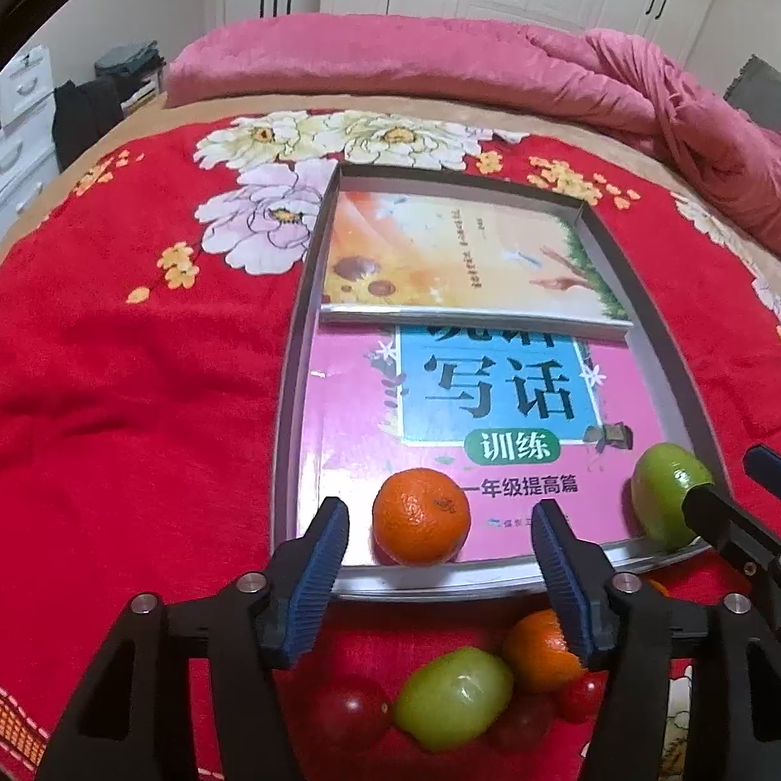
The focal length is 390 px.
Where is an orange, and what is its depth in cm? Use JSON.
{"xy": [422, 524], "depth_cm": 13.6}
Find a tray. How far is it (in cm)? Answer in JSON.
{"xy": [288, 428], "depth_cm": 15.6}
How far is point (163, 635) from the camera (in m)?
0.054
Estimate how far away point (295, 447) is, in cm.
16.6
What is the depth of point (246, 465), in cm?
16.5
